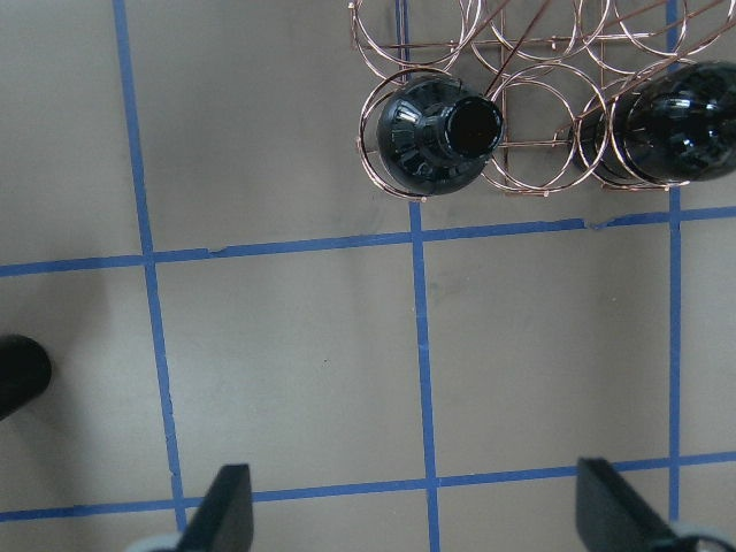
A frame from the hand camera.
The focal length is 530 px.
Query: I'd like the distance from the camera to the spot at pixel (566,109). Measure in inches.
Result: Maybe 18.7 in.
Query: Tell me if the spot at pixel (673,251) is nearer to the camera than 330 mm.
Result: no
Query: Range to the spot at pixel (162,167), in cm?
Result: The depth is 47.5 cm.
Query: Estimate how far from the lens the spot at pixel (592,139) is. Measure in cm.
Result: Estimated at 41.6 cm.
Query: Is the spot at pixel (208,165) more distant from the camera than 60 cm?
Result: no
